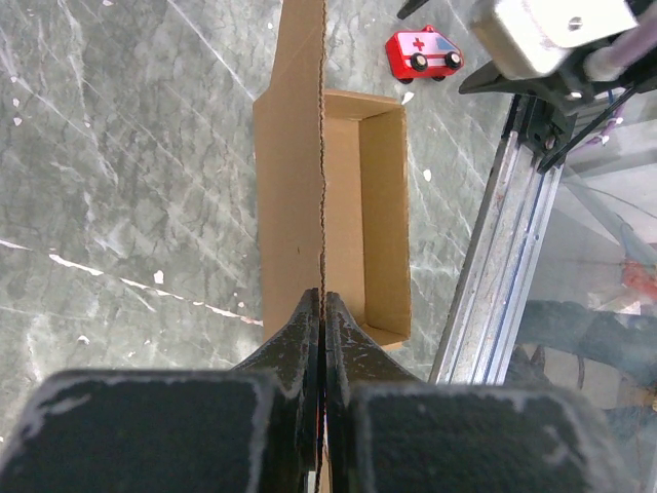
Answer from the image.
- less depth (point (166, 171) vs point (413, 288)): Point (166, 171).
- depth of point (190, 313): 279 millimeters.
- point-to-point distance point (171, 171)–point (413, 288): 224 millimeters.
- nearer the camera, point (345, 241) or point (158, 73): Point (158, 73).
